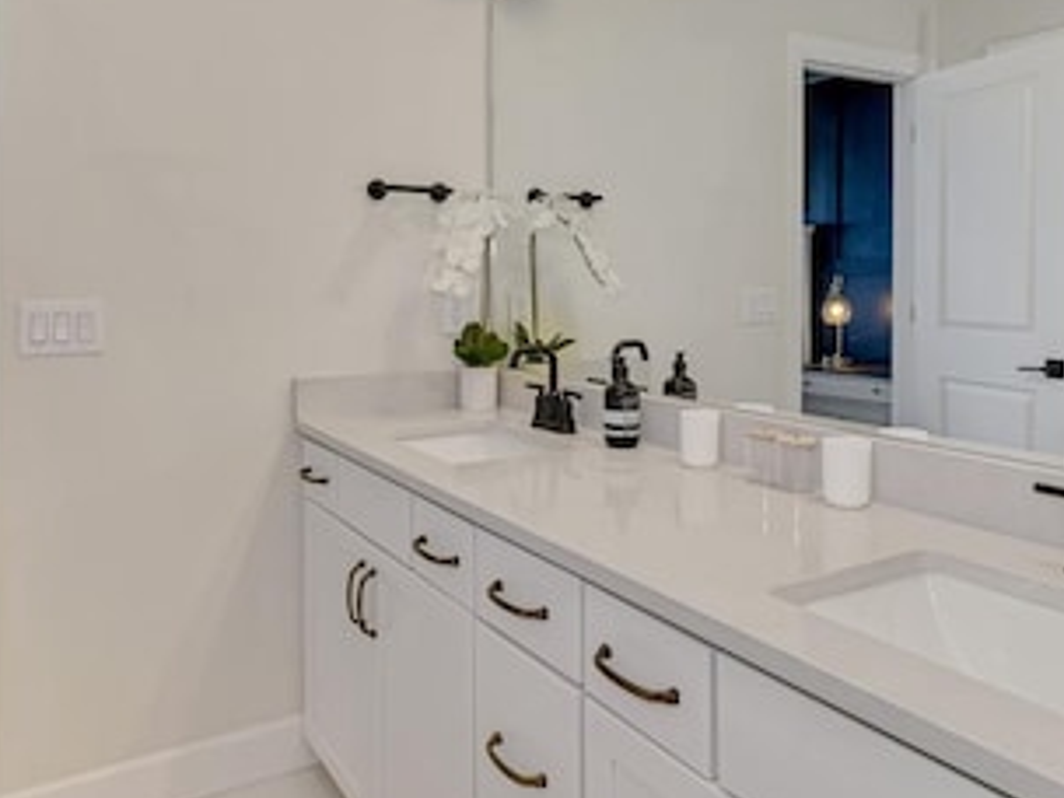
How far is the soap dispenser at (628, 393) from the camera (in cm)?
207.0
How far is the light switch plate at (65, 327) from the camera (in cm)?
213.1
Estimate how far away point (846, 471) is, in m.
1.540
